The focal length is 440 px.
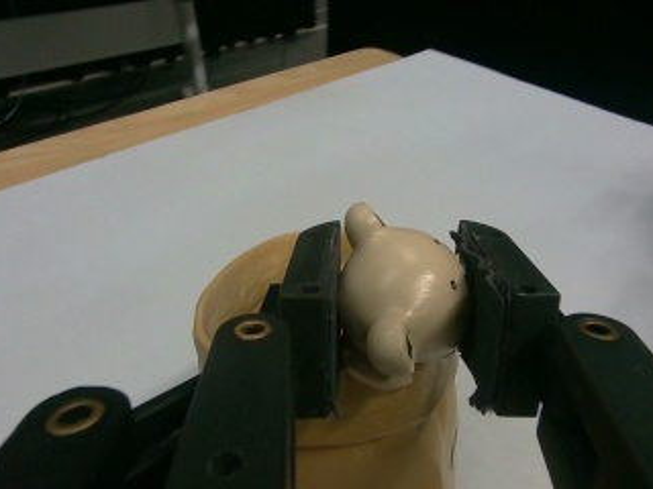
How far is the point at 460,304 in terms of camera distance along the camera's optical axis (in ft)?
0.283

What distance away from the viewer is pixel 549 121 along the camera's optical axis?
0.403m

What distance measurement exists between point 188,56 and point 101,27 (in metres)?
0.285

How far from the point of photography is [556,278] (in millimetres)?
250

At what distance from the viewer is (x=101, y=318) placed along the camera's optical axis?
22.8 cm

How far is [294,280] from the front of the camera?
0.081 metres

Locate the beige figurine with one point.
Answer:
(407, 296)

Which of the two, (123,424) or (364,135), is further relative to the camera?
(364,135)

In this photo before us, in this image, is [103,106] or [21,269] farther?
[103,106]

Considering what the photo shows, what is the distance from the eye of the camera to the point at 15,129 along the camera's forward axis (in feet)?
5.479

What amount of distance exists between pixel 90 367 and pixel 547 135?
38.4 centimetres

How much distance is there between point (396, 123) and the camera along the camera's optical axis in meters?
0.393

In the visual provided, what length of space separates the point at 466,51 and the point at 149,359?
101.6 centimetres

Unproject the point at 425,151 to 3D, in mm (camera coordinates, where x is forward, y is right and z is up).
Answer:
(357, 81, 76)

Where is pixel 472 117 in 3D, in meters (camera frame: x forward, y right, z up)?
(0.405, 0.137, 0.119)

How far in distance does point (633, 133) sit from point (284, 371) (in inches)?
17.73

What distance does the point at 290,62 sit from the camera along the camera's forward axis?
2245mm

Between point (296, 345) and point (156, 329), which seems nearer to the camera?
point (296, 345)
